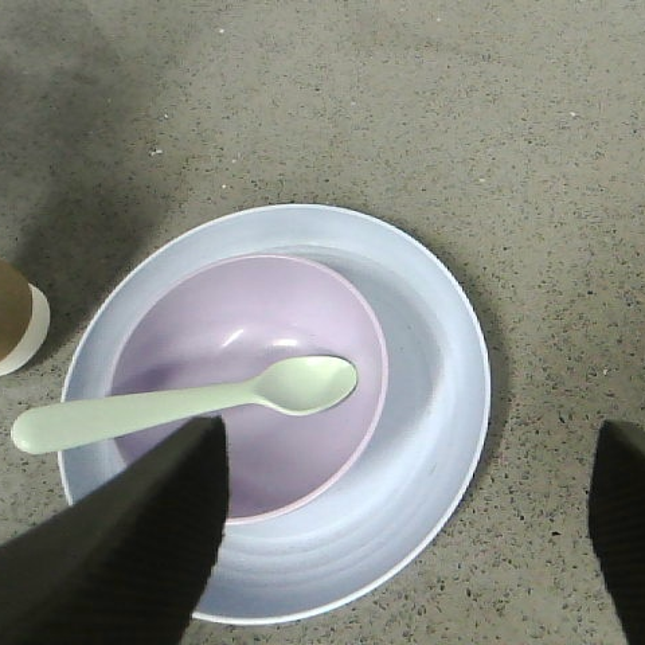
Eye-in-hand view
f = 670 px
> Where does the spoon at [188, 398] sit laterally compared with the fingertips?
left 106mm
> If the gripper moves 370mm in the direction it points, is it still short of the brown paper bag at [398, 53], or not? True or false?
can't see any brown paper bag
